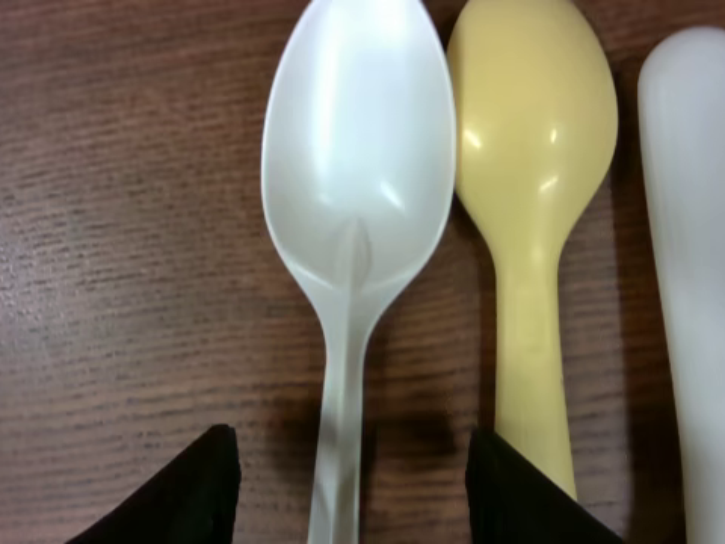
> Give the depth of the white spoon at (x=357, y=166) relative to the camera. Round it. Tell me briefly.
Around 9 cm.
> Does the point at (x=577, y=458) lie beyond 16 cm of the camera?
No
> Find the distance between the point at (x=11, y=455) and the cream spoon at (x=535, y=136). Round it. Answer in a sentence.
That's roughly 13 cm.
> Estimate the camera's range to the cream spoon at (x=535, y=136). Round it. Answer in a sentence.
The cream spoon at (x=535, y=136) sits about 9 cm away.
